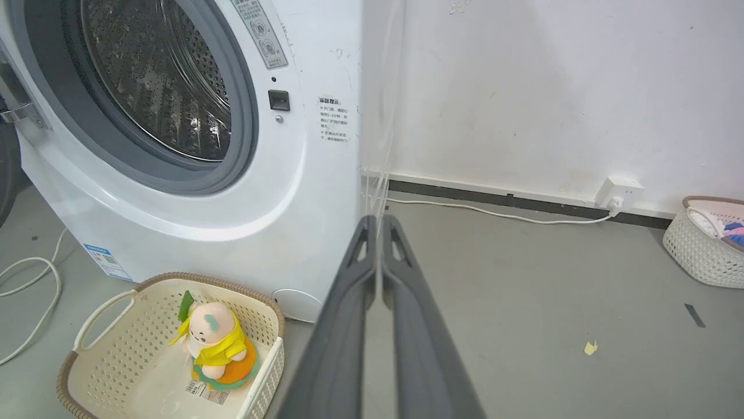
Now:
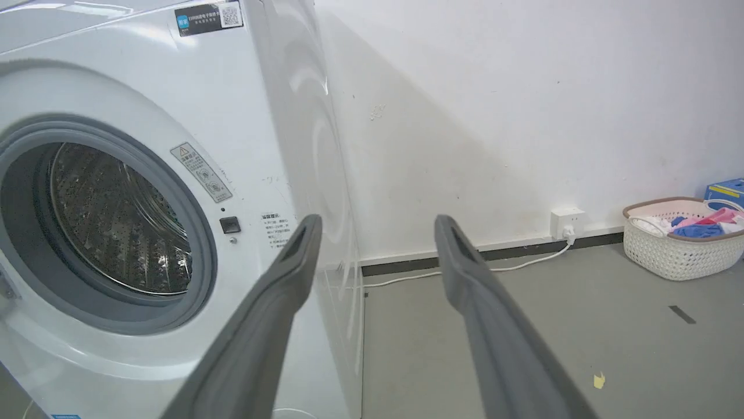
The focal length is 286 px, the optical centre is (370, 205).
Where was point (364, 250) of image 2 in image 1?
[396, 164]
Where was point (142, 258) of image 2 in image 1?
[174, 116]
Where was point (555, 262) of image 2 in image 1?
[588, 228]
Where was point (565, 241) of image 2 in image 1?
[607, 211]
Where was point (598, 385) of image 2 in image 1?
[589, 351]
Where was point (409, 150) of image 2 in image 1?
[481, 64]
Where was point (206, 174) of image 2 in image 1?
[261, 28]
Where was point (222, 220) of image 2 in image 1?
[271, 92]
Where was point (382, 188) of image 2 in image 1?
[435, 102]
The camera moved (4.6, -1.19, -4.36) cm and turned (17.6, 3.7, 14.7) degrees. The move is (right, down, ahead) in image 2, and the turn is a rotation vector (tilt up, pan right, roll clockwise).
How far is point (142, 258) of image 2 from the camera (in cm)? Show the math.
Match in image 1: (174, 116)
Lens distortion: small
Corrected for the turn = (174, 116) rotated by (-17.6, -3.7, -14.7) degrees = (145, 259)
Parallax in x = 145 - 142 = 3 px, too small to triangulate
Estimated depth ≈ 54.7 cm
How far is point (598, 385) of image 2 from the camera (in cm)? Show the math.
Match in image 1: (589, 351)
Lens distortion: too large to triangulate
Estimated depth ≈ 56.1 cm
